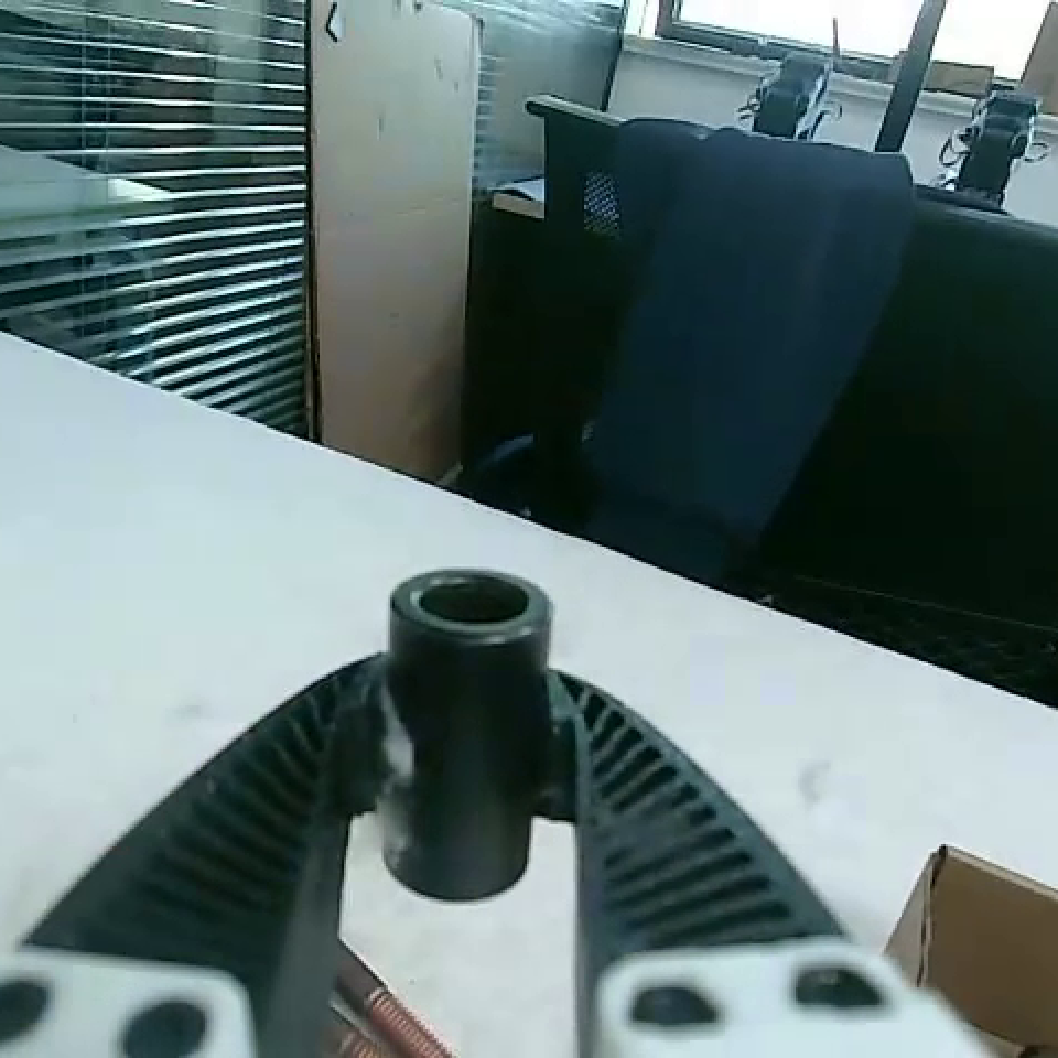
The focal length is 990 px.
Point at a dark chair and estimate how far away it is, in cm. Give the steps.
Location: (741, 331)
Edges: (627, 299), (843, 388)
Apparent size = √((843 - 627)² + (388 - 299)²) = 234 px
True size ≈ 14.4 cm
Depth = focal length × true size / apparent size = 990 × 14.4 / 234 = 60.9 cm
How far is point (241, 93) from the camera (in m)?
1.39
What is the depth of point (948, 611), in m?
0.80
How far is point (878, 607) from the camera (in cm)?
80.1
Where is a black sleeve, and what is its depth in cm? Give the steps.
Location: (468, 739)
Edges: (458, 901), (475, 568)
Apparent size = √((475 - 458)² + (901 - 568)²) = 333 px
True size ≈ 4.3 cm
Depth = focal length × true size / apparent size = 990 × 4.3 / 333 = 12.8 cm
